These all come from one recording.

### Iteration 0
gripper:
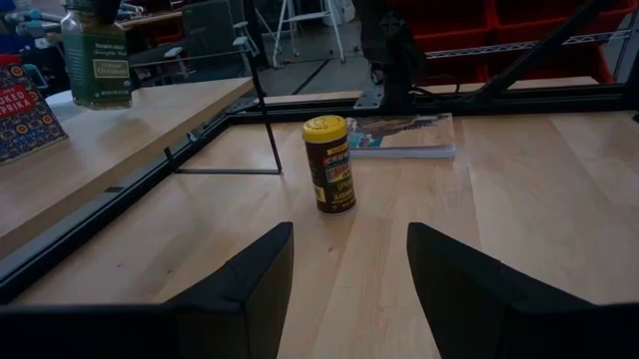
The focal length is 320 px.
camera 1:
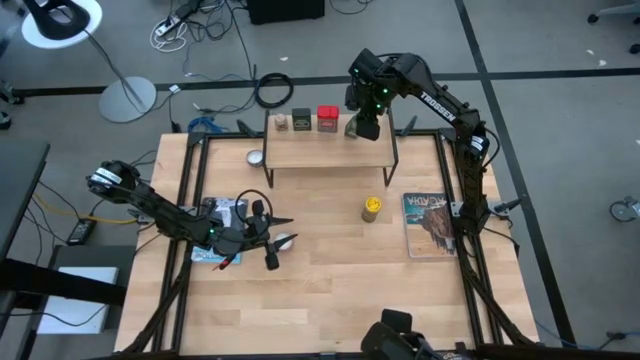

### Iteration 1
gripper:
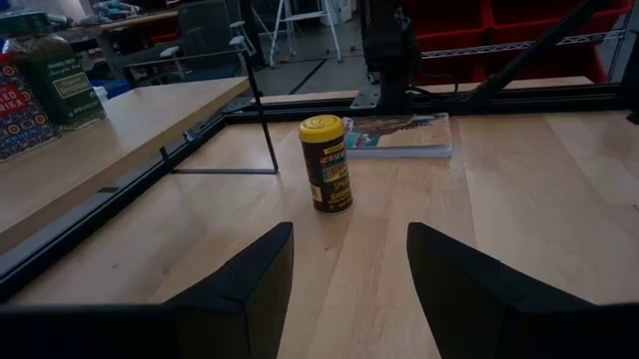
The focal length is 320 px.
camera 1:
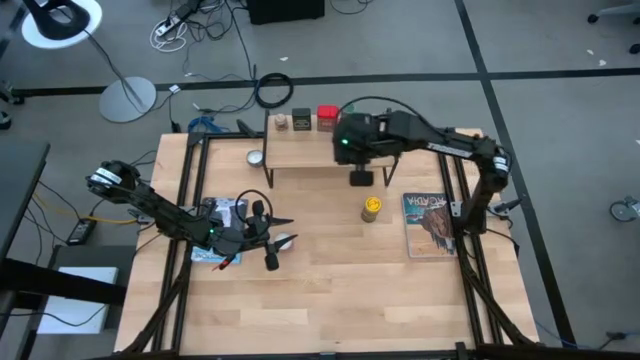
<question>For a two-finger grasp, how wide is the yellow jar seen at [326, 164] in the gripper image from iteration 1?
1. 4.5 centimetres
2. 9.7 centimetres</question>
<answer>1</answer>
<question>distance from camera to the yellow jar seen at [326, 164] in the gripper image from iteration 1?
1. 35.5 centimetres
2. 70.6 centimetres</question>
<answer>1</answer>
